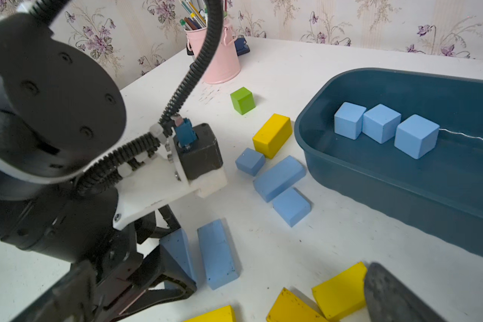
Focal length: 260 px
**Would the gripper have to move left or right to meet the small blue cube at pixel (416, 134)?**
right

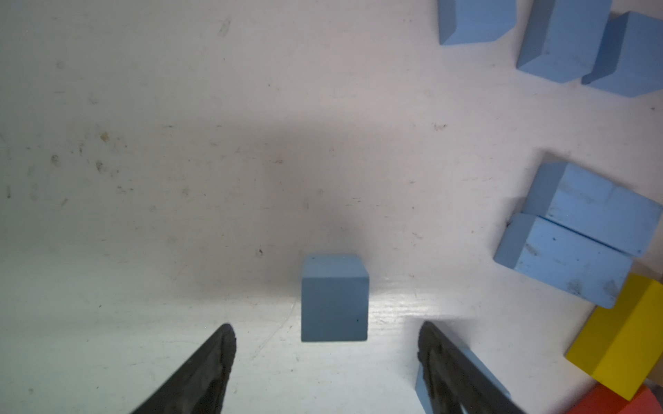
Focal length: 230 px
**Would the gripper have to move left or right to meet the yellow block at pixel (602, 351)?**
right

